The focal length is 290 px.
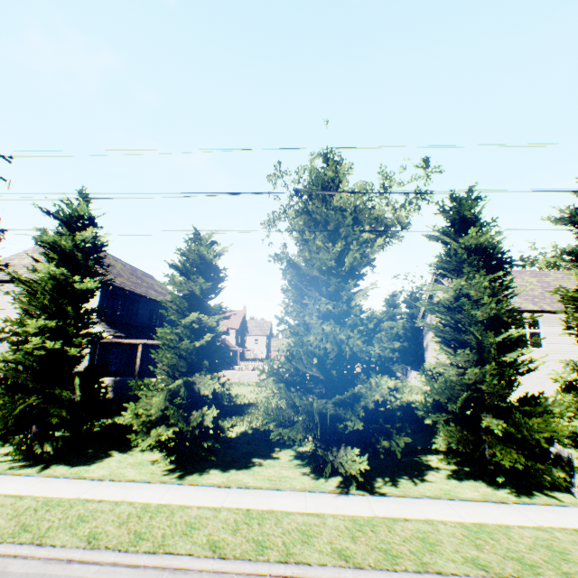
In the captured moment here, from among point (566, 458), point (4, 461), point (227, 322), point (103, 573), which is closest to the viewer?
point (103, 573)

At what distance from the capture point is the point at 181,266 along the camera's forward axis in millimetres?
11375

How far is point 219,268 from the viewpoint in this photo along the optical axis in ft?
38.7

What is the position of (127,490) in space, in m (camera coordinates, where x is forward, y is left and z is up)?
(8.36, 4.66, -5.84)

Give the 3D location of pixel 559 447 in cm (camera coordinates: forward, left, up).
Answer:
(955, -894, -524)

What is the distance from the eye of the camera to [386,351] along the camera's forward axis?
46.8m

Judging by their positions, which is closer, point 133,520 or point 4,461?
point 133,520

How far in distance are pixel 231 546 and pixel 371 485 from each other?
5.16 metres

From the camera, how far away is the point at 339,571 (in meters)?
5.46

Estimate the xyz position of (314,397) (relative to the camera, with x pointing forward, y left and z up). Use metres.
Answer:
(10.23, -0.91, -3.85)

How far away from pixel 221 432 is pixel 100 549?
4.80 metres

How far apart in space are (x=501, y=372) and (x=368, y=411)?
16.4ft

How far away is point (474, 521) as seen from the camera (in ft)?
23.8

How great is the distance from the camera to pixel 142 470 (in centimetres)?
1005

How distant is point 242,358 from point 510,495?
53813 mm

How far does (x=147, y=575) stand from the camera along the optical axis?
5387 mm

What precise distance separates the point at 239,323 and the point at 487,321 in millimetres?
50617

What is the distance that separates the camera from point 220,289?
1152 centimetres

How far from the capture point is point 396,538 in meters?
6.48

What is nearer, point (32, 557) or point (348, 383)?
point (32, 557)

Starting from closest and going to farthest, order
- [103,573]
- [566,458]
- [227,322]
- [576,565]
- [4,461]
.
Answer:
[103,573]
[576,565]
[566,458]
[4,461]
[227,322]

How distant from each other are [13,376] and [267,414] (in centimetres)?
978

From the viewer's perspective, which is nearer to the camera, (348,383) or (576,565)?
(576,565)
